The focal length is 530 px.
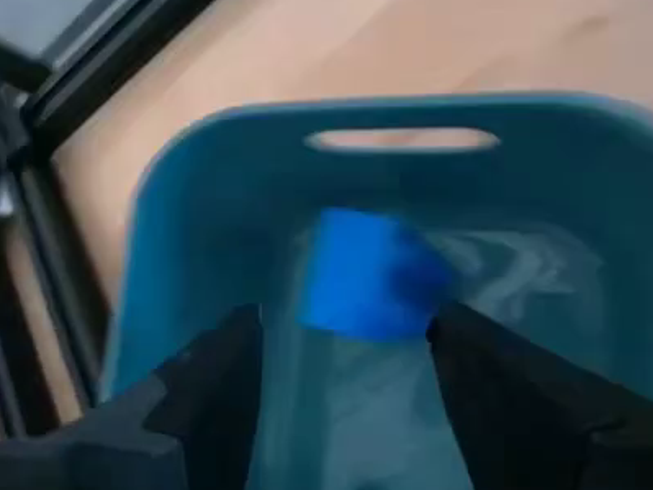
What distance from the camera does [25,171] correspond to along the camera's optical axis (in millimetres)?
260

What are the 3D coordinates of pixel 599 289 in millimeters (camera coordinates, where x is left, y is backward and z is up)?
(-86, -172, -14)

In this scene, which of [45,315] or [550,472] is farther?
[45,315]

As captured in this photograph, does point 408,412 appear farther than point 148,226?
Yes

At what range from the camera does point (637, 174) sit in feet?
0.386

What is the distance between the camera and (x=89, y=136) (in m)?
0.266

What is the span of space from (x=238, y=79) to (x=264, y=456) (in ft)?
0.522

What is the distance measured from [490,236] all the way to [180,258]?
0.104 meters

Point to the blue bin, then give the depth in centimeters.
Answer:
(180, 217), 15.5 centimeters

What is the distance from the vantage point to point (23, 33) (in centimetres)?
155.4

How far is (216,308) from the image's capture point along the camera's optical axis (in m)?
0.175

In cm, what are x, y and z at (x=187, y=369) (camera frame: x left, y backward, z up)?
(2.0, -7.3, -1.7)

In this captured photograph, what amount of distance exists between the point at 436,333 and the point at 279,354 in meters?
0.111

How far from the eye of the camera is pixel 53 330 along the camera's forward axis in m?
0.245

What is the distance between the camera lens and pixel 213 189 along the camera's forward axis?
0.158 m

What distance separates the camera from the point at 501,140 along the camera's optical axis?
12.8cm

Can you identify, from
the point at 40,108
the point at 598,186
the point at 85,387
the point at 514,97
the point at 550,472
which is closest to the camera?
the point at 550,472

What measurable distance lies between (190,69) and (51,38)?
1.554 meters

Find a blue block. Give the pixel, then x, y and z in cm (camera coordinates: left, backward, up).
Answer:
(364, 271), at (-0.9, -13.2, -0.6)
